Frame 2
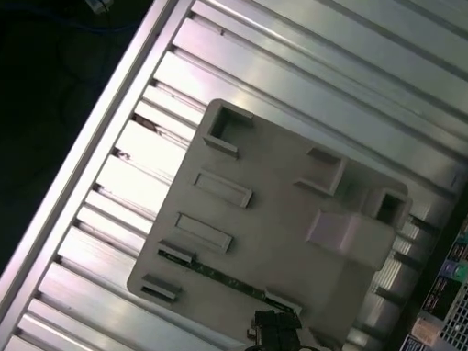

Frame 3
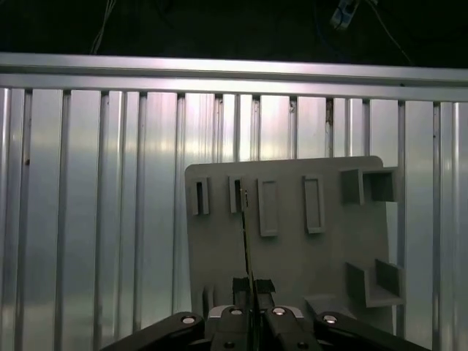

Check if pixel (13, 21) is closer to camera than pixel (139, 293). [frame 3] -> nope
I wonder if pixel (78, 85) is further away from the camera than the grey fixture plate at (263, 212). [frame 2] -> yep
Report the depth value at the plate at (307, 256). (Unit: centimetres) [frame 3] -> around 29.4 centimetres
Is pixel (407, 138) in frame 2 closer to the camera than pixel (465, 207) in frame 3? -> nope
